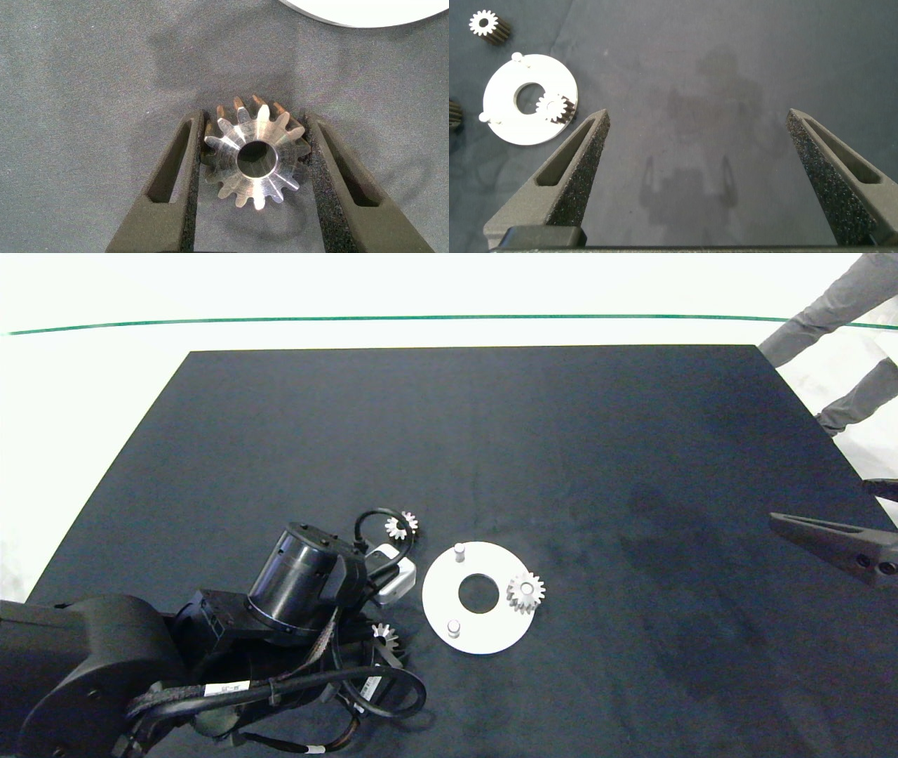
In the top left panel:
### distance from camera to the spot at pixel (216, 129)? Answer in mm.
118 millimeters

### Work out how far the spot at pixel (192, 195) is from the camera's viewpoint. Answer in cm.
8.7 centimeters

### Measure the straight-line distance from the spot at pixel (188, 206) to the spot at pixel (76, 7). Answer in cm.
9.0 centimeters

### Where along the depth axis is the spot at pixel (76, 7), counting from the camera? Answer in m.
0.111 meters

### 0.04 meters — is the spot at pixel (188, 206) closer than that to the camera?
nope

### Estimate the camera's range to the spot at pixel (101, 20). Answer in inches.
4.4 inches

